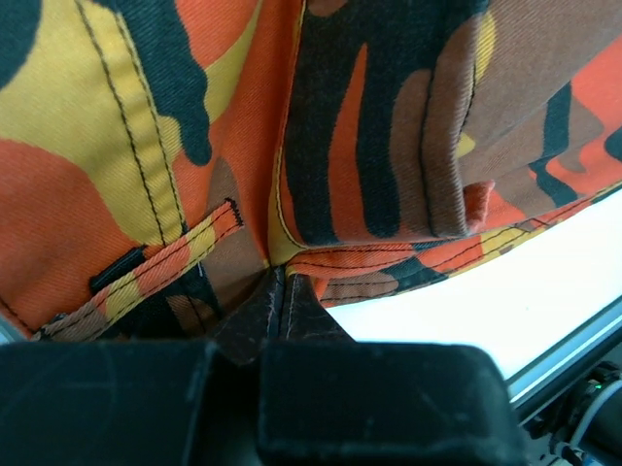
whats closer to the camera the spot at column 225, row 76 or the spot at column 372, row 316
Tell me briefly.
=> The spot at column 225, row 76 is the nearer one.
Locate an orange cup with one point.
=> I'd need a view that shows the orange cup, and this one doesn't.
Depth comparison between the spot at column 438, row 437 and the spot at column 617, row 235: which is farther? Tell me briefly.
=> The spot at column 617, row 235, I'd say.
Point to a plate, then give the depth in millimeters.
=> I can't tell, because I don't see any plate.
